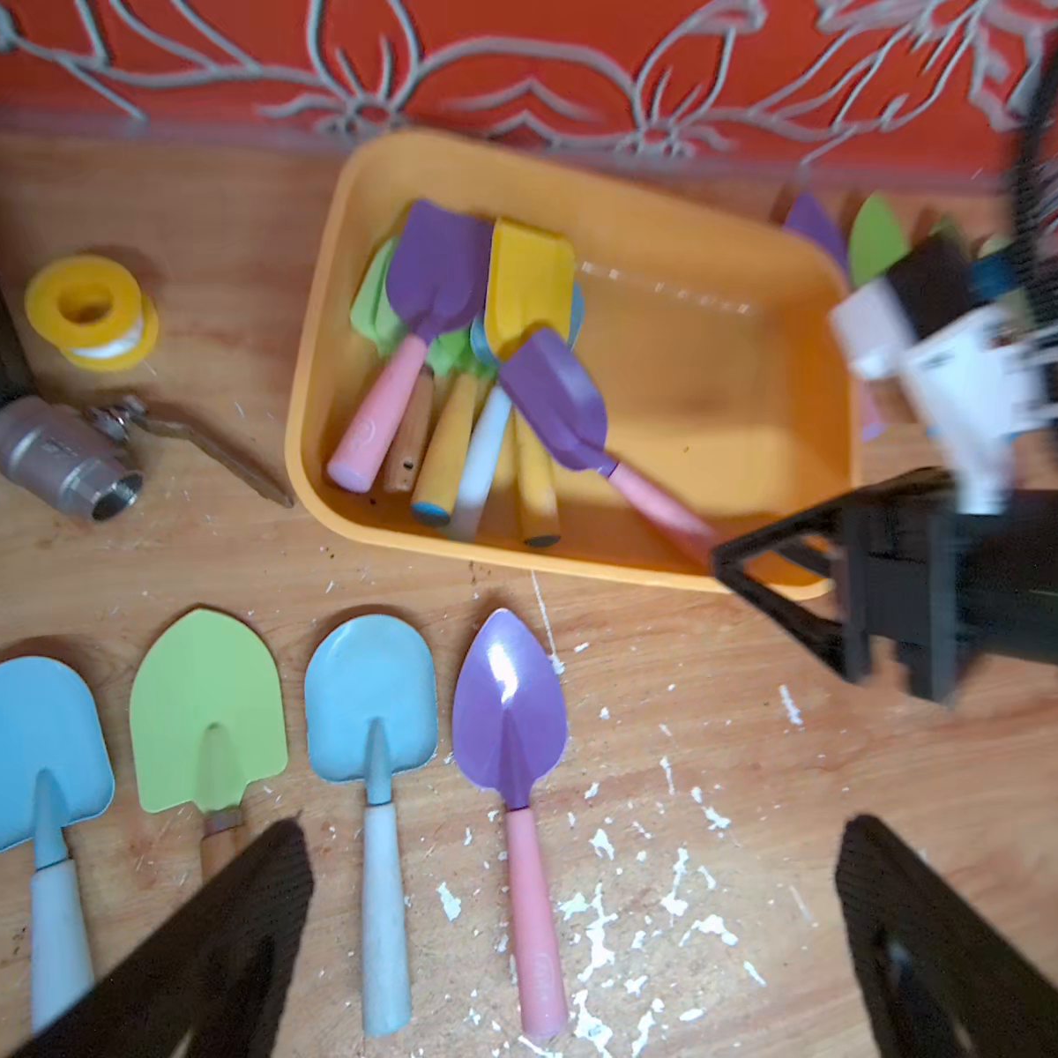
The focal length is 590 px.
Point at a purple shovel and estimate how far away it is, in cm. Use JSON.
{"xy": [545, 380], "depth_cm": 40.0}
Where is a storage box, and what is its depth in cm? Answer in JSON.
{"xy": [710, 354], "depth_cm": 47.2}
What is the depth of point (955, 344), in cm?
21.1
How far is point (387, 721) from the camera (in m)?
0.347
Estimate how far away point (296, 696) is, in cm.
35.3
